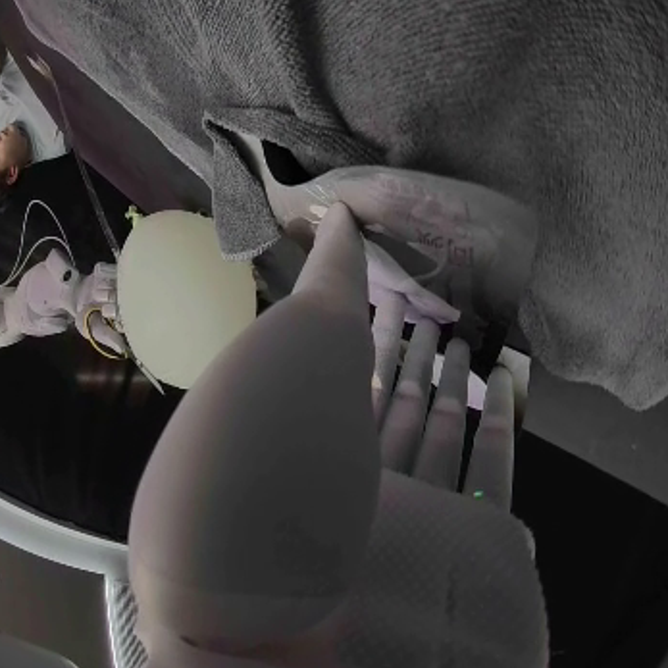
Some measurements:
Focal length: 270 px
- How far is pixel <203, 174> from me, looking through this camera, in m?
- Approx. 0.172 m.
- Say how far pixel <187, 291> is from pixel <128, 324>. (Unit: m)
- Approx. 0.075 m.
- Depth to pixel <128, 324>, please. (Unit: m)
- Approx. 0.219 m.
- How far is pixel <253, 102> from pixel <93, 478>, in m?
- Approx. 1.665 m.
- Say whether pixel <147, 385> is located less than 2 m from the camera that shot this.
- Yes.
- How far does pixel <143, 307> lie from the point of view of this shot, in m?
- Approx. 0.218 m.
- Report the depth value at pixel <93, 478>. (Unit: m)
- Approx. 0.941 m.
